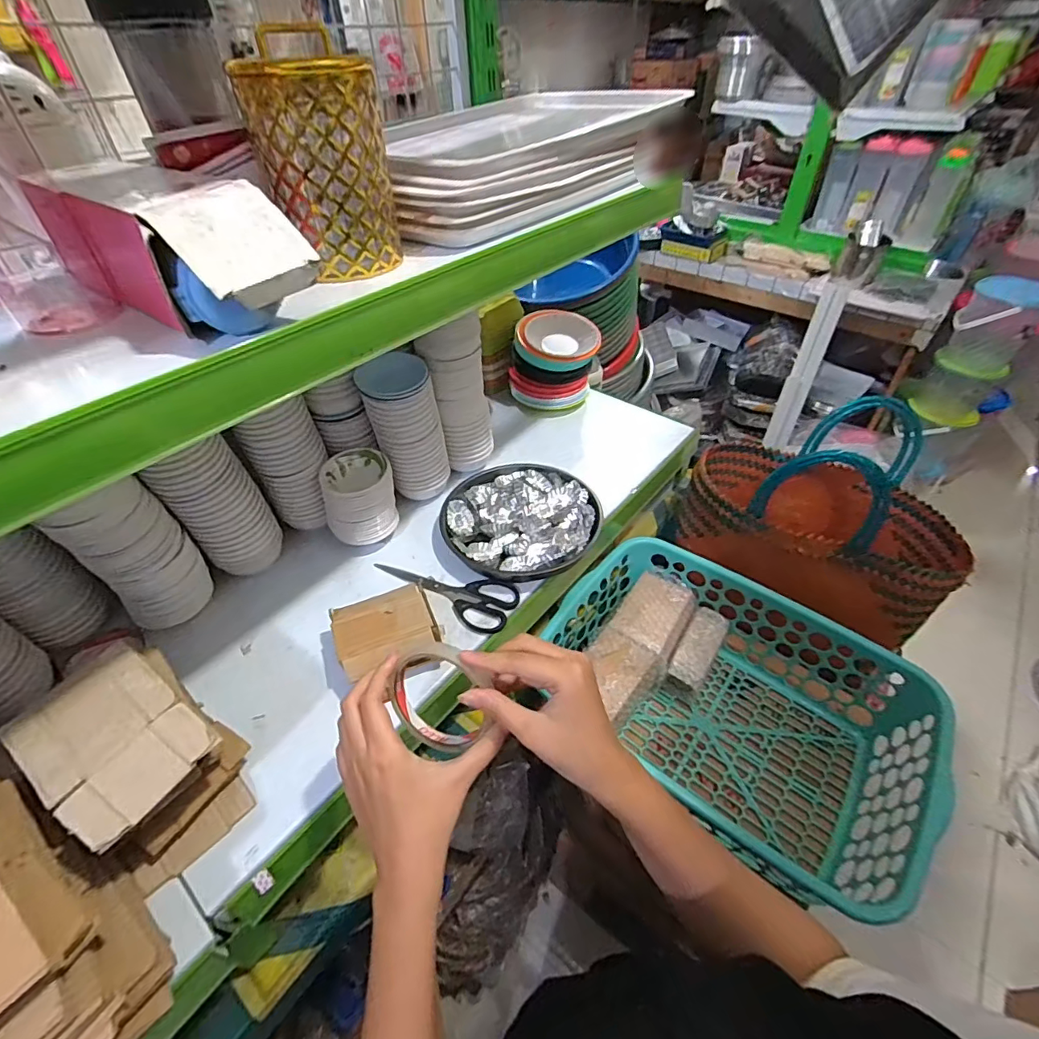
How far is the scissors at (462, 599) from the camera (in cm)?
63.1
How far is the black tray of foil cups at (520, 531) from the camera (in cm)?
69.7
